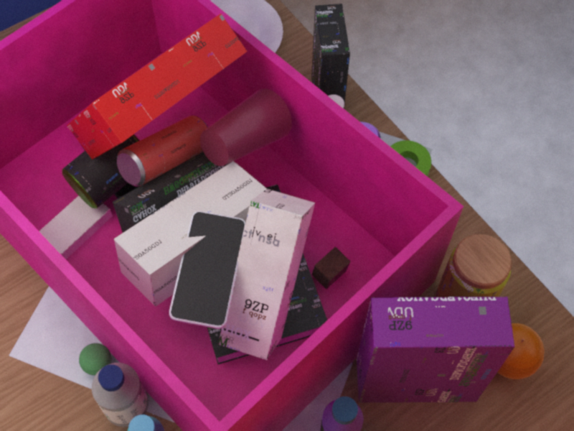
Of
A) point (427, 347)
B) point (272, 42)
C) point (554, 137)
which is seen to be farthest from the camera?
point (554, 137)

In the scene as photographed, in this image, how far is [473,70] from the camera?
2.20m

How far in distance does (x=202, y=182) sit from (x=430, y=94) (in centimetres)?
117.2

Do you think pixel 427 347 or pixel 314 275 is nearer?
pixel 427 347

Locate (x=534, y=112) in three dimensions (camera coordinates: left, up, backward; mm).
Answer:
(-620, 257, -2138)

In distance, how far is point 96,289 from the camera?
1.21 metres

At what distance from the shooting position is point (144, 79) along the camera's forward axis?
1.05 metres

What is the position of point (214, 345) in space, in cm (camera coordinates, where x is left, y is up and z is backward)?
(9.8, -17.4, -114.5)

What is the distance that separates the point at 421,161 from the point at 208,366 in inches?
17.57

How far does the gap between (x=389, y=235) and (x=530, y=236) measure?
86.7 centimetres

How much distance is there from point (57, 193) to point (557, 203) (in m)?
1.22

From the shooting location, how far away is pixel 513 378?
112.7cm

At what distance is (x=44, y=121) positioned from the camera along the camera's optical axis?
131.1 centimetres

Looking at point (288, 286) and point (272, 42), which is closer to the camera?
point (288, 286)

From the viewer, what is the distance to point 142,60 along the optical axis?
1.39m

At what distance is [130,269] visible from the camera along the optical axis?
1076mm

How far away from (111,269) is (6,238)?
0.16m

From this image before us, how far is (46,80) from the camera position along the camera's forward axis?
4.104 ft

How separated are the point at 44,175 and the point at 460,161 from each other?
1102mm

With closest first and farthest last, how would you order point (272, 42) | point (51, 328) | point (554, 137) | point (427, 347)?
point (427, 347), point (51, 328), point (272, 42), point (554, 137)

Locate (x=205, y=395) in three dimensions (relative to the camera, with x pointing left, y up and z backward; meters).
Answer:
(0.109, -0.240, -1.141)

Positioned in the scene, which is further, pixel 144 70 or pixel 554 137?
pixel 554 137

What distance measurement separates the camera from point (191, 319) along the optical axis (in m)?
1.02
